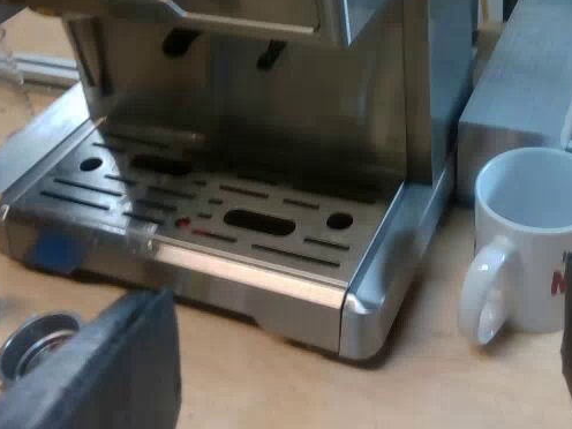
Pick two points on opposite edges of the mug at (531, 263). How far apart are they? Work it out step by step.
Real size ≈ 12.2 cm
Opposite edges: (522, 329), (547, 148)
Size in the image = √((547 − 522)² + (329 − 148)²) = 183 px
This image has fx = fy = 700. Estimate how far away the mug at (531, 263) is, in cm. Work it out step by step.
Distance from the camera = focal length × real size ÷ size in the image = 700 × 12.2 ÷ 183 = 46.7 cm
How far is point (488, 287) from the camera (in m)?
0.419
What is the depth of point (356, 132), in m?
0.521
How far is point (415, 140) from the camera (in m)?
0.505
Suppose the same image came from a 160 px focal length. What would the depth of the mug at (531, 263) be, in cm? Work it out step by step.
Distance from the camera = focal length × real size ÷ size in the image = 160 × 12.2 ÷ 183 = 10.7 cm
